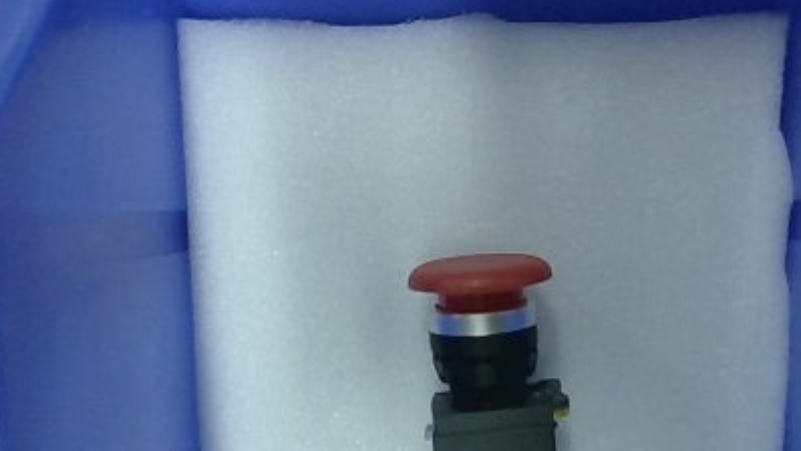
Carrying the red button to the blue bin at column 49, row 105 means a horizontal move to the left in the frame.
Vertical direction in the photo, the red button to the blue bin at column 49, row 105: up.
